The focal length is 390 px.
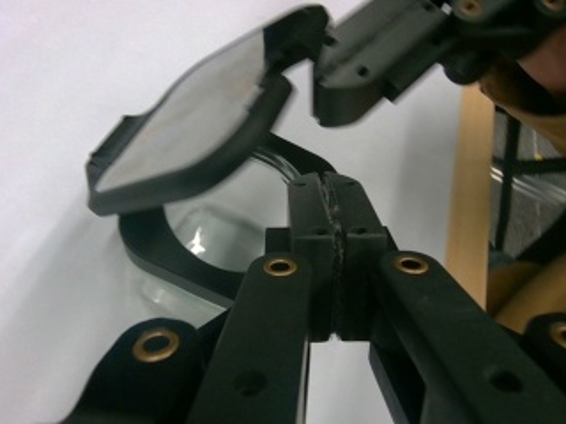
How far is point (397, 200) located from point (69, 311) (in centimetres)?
21.4

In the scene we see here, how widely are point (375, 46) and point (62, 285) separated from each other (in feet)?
0.600

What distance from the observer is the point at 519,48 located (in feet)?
0.380

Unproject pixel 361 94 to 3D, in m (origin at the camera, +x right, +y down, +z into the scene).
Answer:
(0.023, -0.034, 0.111)

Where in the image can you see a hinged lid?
[186, 124]

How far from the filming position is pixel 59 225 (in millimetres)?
209

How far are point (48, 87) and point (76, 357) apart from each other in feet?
0.558

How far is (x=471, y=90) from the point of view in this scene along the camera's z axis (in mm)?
360

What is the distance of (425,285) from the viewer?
7.0 cm

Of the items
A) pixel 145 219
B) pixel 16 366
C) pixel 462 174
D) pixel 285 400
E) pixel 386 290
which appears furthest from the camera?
pixel 462 174

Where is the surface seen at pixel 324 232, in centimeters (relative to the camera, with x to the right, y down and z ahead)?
(0.9, 0.5, 8.7)

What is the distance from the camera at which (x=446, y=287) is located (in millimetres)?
69

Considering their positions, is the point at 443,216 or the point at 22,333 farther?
the point at 443,216

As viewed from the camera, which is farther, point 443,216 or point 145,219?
point 443,216

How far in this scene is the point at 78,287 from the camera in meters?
0.197

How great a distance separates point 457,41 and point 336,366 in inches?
6.67

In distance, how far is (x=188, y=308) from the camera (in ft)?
0.672

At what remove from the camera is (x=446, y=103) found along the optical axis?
13.45 inches
